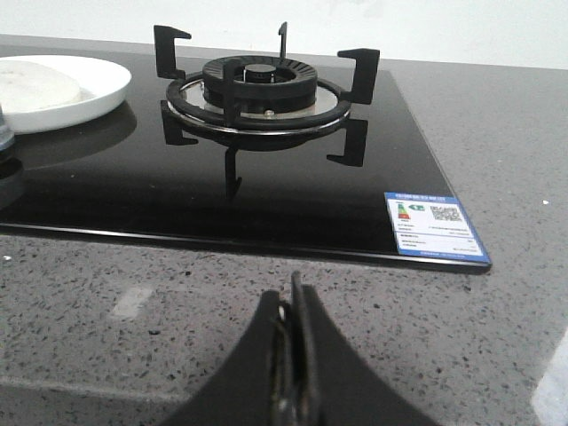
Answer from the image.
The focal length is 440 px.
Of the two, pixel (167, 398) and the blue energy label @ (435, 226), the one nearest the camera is pixel (167, 398).
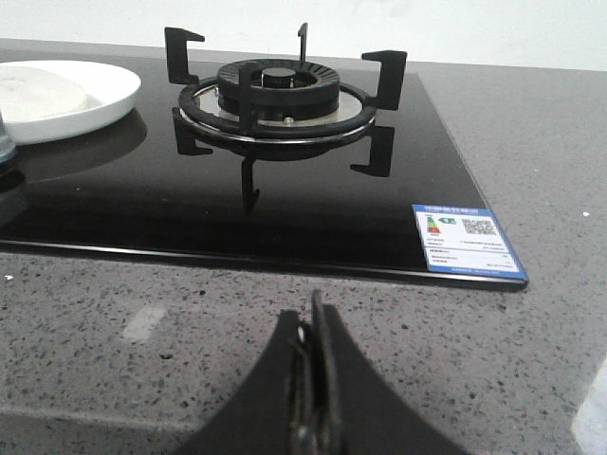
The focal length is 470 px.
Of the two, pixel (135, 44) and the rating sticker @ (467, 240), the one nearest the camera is the rating sticker @ (467, 240).
